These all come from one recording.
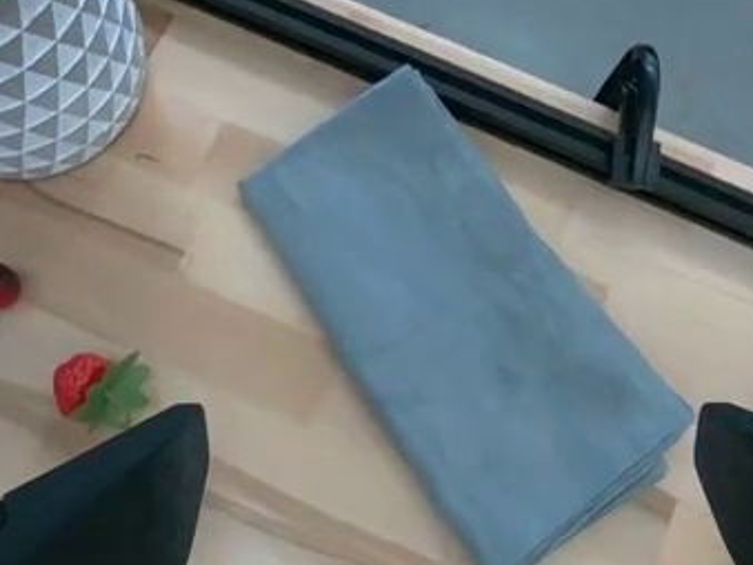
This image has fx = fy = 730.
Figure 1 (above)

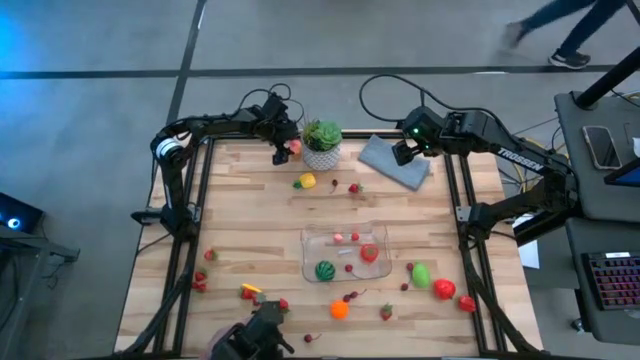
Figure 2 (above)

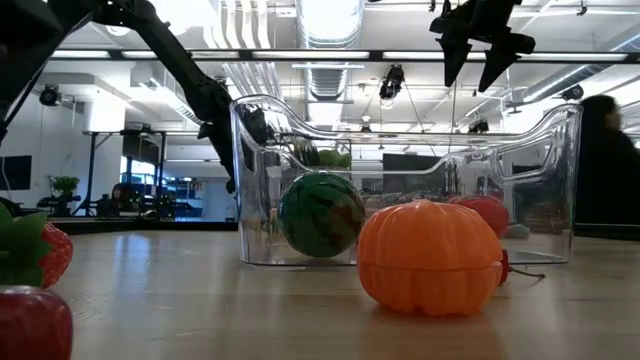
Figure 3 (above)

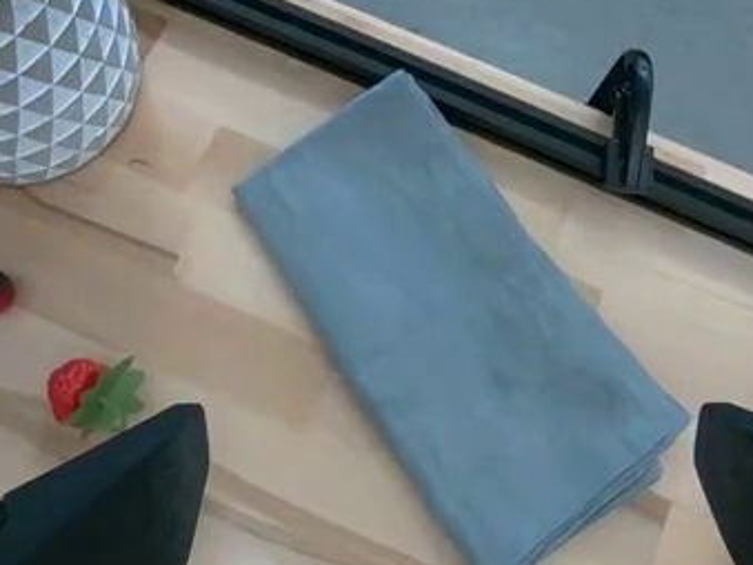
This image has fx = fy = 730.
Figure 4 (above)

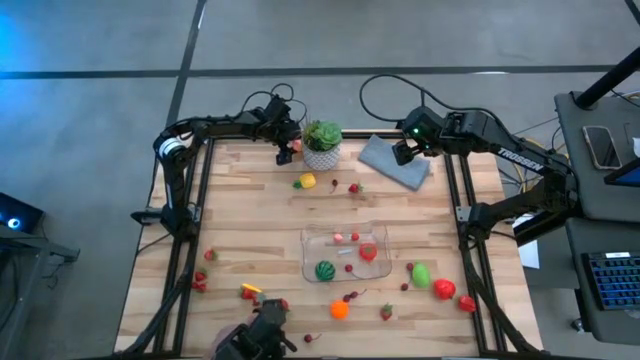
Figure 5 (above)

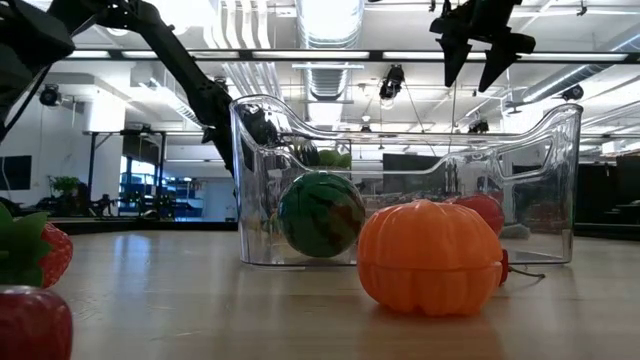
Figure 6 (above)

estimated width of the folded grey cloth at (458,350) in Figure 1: 12.1 cm
